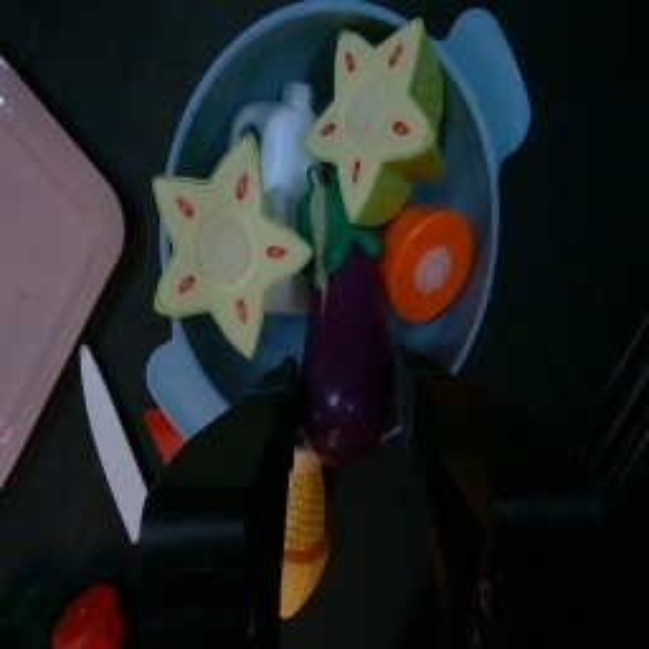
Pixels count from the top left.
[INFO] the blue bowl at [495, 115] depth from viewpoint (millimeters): 140
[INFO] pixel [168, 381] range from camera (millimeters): 150
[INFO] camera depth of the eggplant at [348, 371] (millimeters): 126
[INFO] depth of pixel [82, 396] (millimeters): 199
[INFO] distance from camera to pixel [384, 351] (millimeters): 133
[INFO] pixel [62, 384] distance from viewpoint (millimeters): 198
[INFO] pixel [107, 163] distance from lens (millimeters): 183
